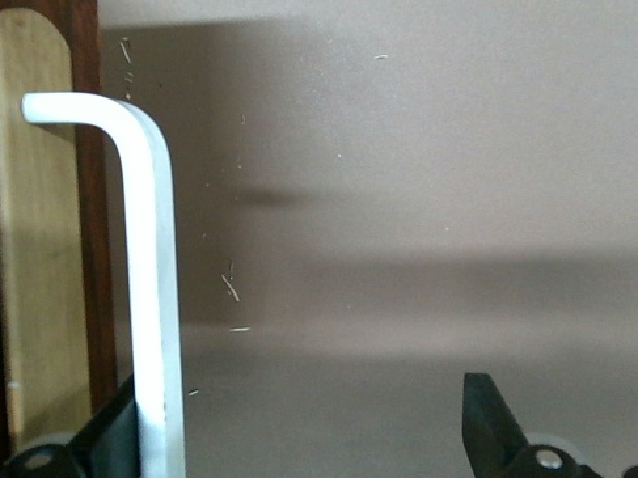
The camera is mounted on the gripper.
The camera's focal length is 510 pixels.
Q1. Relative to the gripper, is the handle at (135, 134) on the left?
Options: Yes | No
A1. Yes

